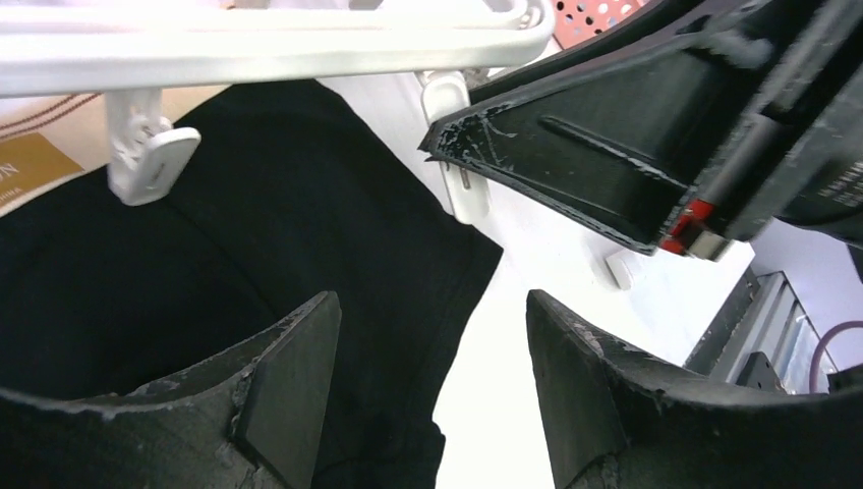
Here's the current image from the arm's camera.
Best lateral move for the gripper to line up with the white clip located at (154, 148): left.
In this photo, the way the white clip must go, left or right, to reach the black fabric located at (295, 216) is right.
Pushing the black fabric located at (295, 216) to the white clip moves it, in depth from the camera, closer
